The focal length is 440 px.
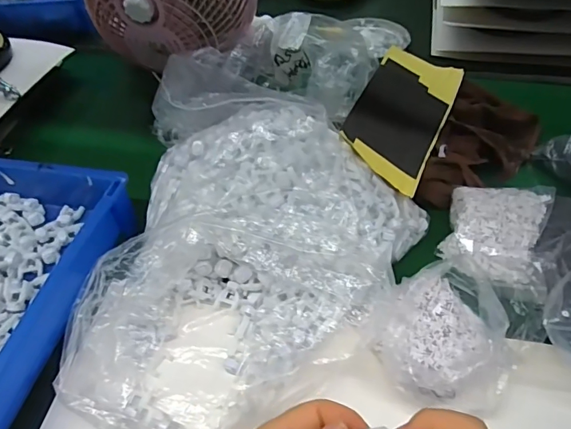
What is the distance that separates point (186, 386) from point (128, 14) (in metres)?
0.421

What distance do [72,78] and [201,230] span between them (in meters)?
0.479

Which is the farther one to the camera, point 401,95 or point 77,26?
point 77,26

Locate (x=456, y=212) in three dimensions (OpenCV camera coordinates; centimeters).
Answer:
(17.7, -0.1, 45.2)

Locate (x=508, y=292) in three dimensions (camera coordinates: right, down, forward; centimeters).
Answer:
(18.2, 6.4, 35.2)

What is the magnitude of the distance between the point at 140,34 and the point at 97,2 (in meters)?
0.056

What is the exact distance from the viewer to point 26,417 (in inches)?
13.86

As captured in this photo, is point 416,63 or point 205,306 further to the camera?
point 416,63

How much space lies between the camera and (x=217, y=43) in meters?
0.567

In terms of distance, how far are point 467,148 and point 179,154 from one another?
31.1 cm

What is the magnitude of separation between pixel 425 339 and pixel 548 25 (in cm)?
53.2

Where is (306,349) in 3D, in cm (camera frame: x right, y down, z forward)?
(1.8, 11.3, 36.1)

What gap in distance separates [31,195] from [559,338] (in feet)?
1.745

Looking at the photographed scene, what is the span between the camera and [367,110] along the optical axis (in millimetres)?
476

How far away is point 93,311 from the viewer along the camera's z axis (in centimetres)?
34.8

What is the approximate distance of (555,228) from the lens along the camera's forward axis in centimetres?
40.7

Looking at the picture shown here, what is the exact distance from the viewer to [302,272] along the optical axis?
14.18 inches

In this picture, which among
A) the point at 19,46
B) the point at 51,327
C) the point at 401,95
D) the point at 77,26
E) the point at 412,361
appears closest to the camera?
the point at 412,361

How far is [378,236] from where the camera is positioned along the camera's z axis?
39.8cm

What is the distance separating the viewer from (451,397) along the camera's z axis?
0.328 metres

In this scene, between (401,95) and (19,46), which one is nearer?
(401,95)

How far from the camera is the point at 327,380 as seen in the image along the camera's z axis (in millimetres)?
354

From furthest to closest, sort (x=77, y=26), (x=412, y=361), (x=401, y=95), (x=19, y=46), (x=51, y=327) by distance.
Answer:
(x=77, y=26), (x=19, y=46), (x=401, y=95), (x=51, y=327), (x=412, y=361)
